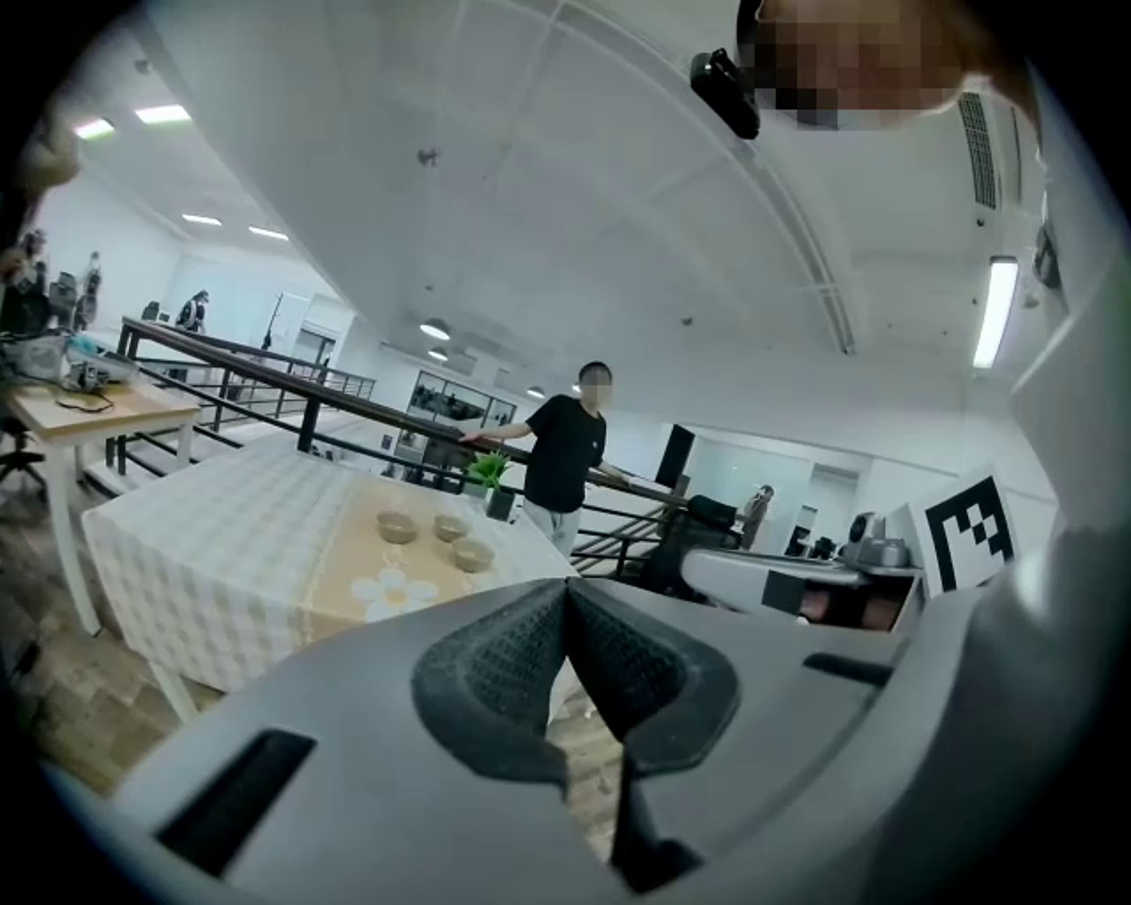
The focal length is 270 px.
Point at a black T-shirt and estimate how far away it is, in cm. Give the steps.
Location: (571, 439)
Opposite edges: (563, 512), (567, 398)
Size in pixels = sqrt((567 - 563)^2 + (512 - 398)^2) = 114 px
True size ≈ 61.5 cm
Depth = focal length * true size / size in pixels = 270 * 61.5 / 114 = 145.7 cm
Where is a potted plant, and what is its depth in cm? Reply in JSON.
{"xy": [485, 472], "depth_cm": 98.6}
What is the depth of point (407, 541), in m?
0.630
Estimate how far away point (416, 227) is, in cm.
272.5
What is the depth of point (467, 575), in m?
0.606
